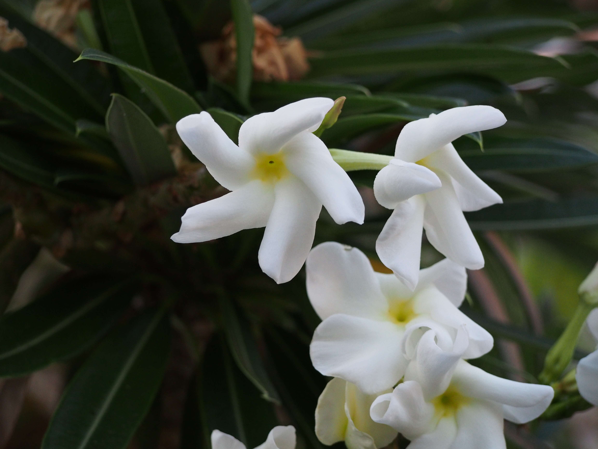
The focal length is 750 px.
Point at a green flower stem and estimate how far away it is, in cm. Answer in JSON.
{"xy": [359, 160], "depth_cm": 35.5}
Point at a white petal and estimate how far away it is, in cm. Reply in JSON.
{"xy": [444, 130], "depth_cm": 34.2}
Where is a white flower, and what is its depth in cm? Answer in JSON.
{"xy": [270, 182], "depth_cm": 34.6}
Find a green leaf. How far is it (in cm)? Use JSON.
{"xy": [152, 88], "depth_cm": 43.7}
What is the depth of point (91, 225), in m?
0.534
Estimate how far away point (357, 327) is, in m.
0.363
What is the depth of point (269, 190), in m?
0.344
